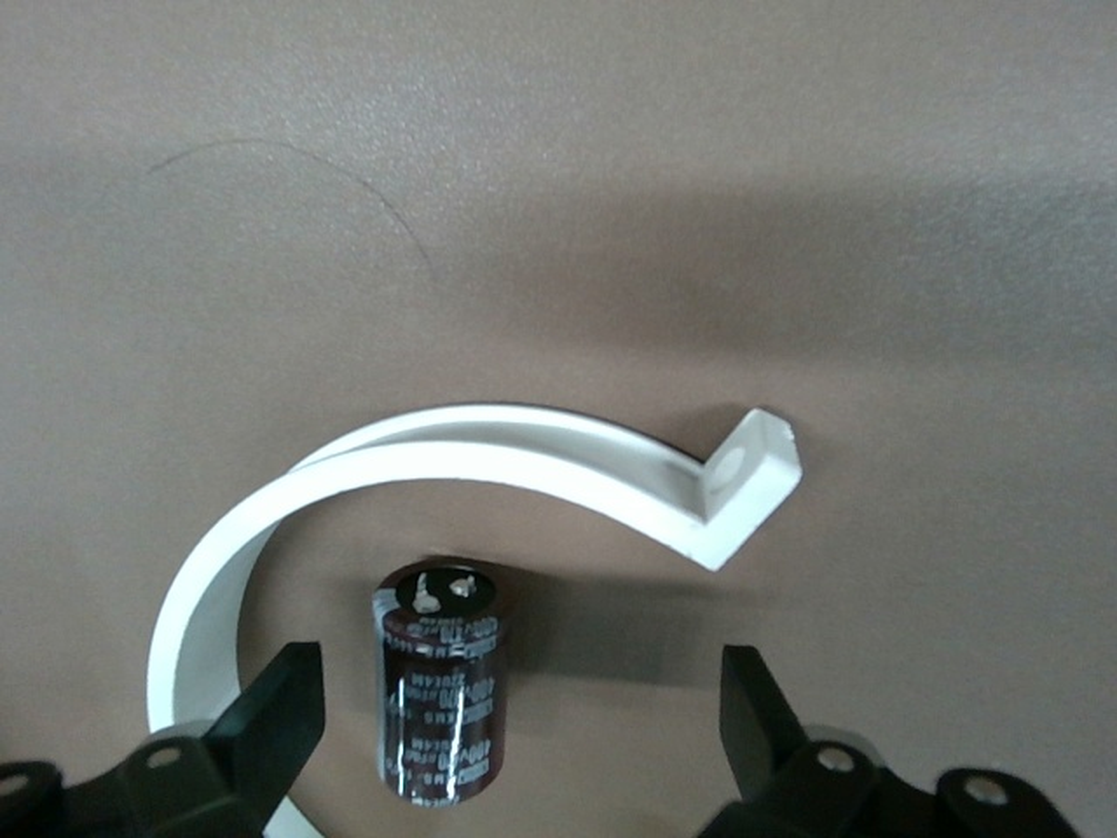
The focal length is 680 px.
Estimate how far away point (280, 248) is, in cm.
14.3
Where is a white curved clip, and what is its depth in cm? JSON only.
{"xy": [522, 465], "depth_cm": 12.3}
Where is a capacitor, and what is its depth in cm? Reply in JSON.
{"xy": [442, 681], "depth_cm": 13.6}
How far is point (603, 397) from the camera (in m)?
0.143
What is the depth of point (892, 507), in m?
0.142
